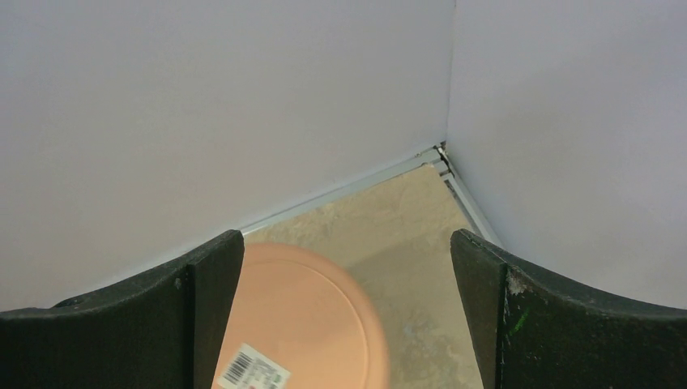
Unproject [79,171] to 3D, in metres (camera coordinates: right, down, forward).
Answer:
(-0.360, -0.037, 0.460)

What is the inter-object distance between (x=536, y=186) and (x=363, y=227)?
0.917 ft

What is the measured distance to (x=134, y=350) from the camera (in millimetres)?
73

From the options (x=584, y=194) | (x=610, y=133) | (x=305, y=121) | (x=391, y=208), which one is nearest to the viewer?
(x=610, y=133)

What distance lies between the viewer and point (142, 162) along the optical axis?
0.481 meters

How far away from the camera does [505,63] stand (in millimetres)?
395

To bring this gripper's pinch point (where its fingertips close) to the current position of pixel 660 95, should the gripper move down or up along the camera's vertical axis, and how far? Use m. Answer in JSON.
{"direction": "up", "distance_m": 0.087}

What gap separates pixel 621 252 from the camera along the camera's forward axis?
13.03 inches

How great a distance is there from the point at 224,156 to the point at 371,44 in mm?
263

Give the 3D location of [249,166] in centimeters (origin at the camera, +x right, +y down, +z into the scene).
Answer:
(-15.9, -5.2, 55.2)

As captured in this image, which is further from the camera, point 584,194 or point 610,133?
point 584,194

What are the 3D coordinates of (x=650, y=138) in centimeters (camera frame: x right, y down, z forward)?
(22.3, -4.5, 25.6)

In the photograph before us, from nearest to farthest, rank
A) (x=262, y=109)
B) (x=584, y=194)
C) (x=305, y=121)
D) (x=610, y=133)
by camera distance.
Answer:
1. (x=610, y=133)
2. (x=584, y=194)
3. (x=262, y=109)
4. (x=305, y=121)

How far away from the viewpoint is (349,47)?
44.8cm

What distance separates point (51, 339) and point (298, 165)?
1.773 feet

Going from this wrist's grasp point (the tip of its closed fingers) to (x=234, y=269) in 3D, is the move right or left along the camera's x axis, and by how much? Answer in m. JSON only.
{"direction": "left", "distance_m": 0.044}

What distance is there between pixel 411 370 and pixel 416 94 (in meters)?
0.409

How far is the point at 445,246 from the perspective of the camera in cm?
56.1

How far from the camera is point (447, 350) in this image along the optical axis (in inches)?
19.14

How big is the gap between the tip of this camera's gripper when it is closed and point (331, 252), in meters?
0.452

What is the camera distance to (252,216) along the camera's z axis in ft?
2.120

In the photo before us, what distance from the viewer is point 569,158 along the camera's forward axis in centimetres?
35.3

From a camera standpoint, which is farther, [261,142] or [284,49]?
[261,142]

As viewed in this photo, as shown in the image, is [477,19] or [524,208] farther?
[524,208]

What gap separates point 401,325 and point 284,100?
1.190ft

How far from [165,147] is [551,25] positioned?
47.1 cm

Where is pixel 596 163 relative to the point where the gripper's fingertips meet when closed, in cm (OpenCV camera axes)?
(22.8, -4.9, 16.8)
